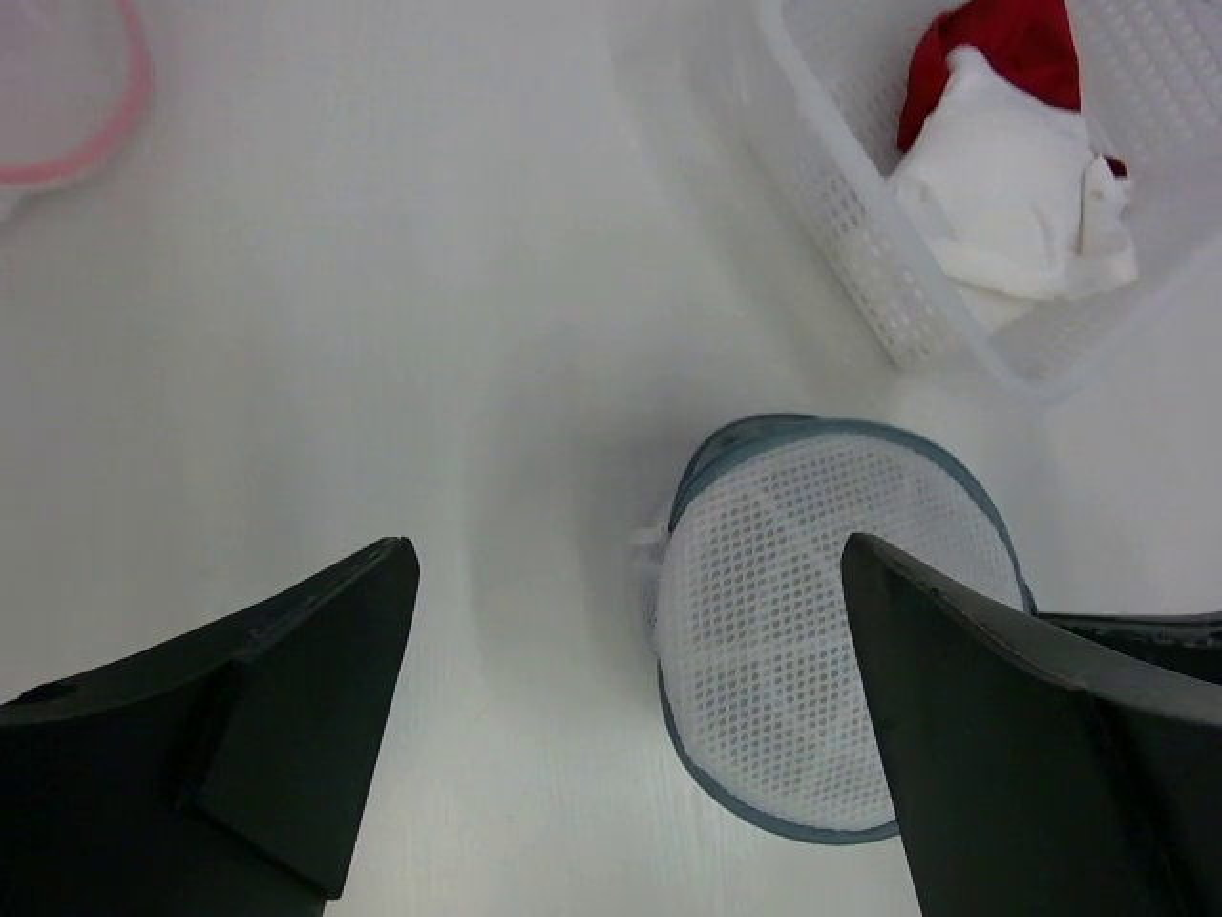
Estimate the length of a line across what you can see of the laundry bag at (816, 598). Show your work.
True size ≈ 15.9 cm
Edge pixels: (701, 785), (918, 436)
Size in the image = √((918 − 701)² + (785 − 436)²) = 411 px
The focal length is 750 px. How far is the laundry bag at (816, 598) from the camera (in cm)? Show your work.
Distance = focal length × true size / size in the image = 750 × 15.9 / 411 = 29.0 cm
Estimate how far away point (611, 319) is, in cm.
41.7
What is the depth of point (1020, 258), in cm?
43.6
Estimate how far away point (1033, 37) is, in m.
0.468
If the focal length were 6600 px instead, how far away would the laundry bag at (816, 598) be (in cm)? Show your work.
Distance = focal length × true size / size in the image = 6600 × 15.9 / 411 = 255.3 cm
